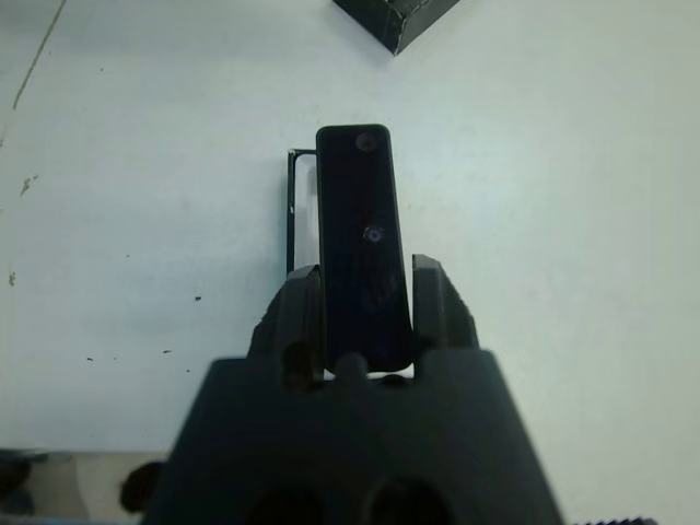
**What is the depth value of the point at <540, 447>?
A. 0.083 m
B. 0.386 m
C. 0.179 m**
C

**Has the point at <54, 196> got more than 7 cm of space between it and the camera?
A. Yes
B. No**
A

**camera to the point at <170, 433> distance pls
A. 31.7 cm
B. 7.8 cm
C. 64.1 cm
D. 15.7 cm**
D

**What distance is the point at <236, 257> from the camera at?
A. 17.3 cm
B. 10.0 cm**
A

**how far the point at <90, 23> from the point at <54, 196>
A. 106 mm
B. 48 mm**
A

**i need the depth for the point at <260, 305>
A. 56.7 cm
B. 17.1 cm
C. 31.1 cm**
B

